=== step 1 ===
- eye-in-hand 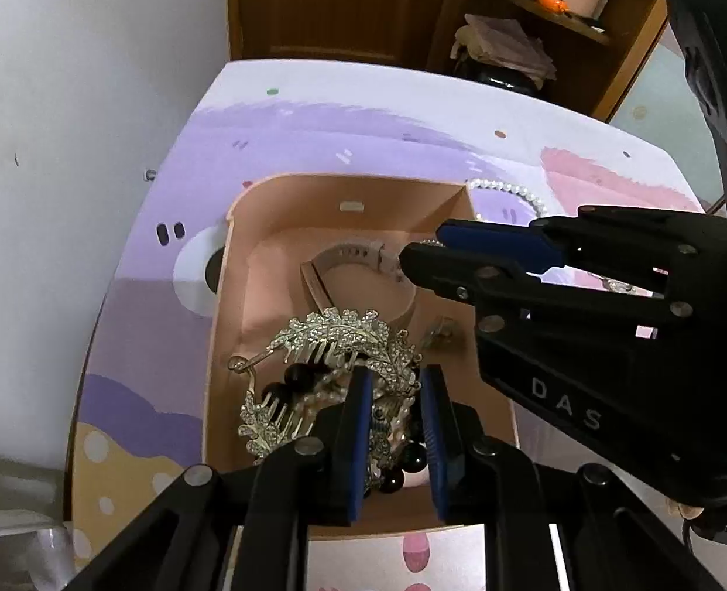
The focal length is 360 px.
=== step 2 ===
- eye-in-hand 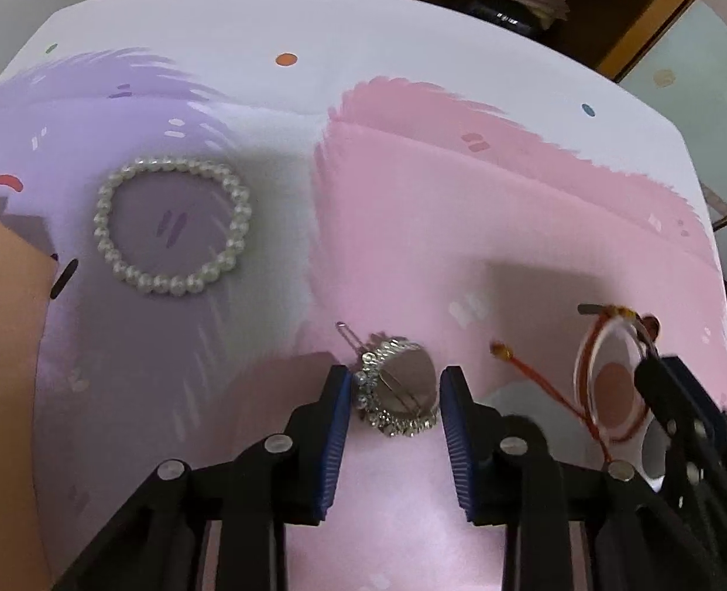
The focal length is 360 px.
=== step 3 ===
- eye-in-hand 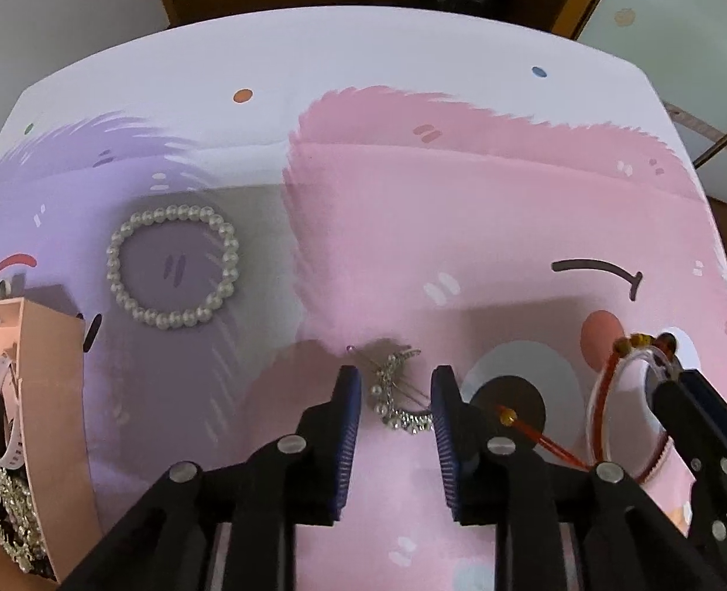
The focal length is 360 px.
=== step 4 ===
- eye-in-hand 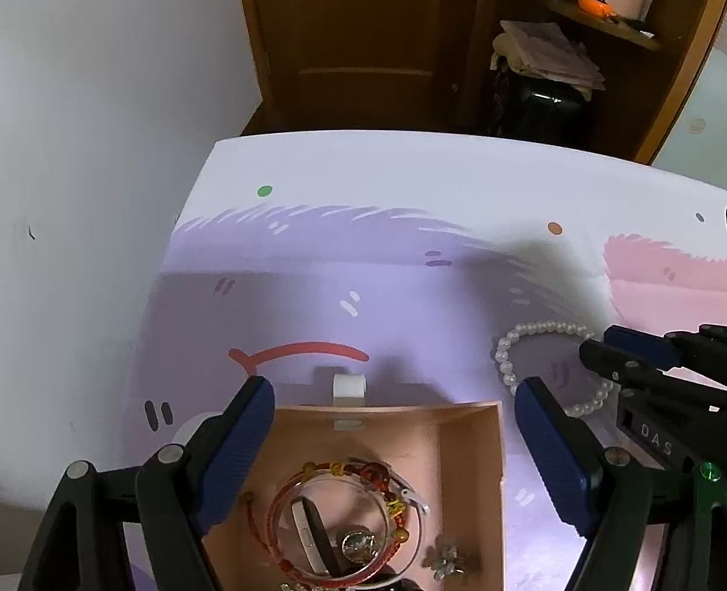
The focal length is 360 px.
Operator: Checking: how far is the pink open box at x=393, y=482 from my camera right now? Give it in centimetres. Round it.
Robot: around 15 cm
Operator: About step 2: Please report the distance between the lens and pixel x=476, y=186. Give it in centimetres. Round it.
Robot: around 16 cm
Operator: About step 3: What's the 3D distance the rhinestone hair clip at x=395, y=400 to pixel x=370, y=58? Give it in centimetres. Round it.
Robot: around 21 cm
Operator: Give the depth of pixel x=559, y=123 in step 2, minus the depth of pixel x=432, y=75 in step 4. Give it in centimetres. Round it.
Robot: -102 cm
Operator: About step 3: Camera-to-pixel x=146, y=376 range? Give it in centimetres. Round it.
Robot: around 15 cm
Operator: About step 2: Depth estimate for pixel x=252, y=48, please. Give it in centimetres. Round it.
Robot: around 17 cm
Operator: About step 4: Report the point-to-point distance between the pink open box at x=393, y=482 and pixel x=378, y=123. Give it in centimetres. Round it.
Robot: around 145 cm
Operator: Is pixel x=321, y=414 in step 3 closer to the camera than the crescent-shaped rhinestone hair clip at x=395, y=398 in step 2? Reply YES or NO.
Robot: YES
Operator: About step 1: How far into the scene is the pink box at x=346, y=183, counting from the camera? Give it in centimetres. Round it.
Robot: around 20 cm
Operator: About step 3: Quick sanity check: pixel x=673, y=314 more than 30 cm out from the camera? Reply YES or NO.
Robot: NO
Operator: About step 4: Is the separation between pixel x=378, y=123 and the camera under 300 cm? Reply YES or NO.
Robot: YES
